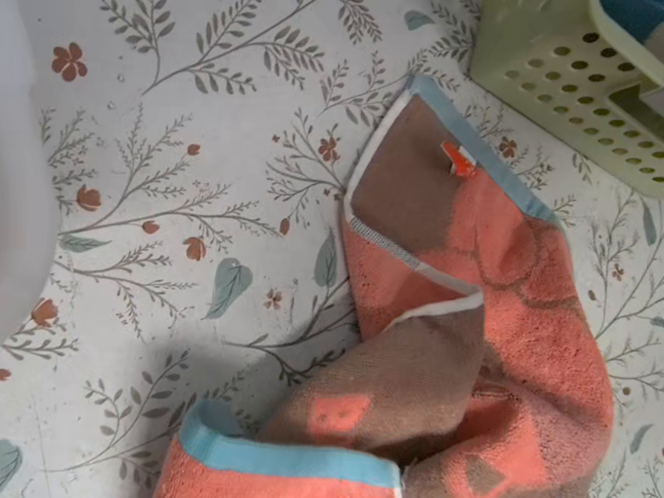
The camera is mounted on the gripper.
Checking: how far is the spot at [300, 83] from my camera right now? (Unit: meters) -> Estimated at 0.29 m.
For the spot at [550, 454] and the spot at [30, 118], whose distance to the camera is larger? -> Farther: the spot at [550, 454]
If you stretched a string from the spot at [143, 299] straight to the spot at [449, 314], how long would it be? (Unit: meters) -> Just about 0.15 m.
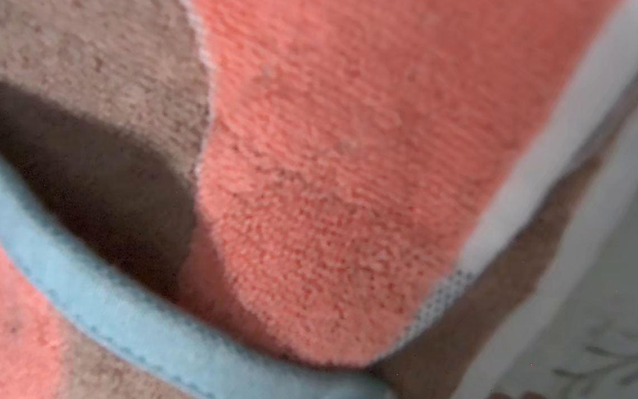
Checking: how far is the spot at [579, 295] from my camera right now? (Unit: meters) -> Estimated at 0.07 m.
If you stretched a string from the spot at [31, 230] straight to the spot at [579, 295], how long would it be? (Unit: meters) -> Just about 0.10 m.
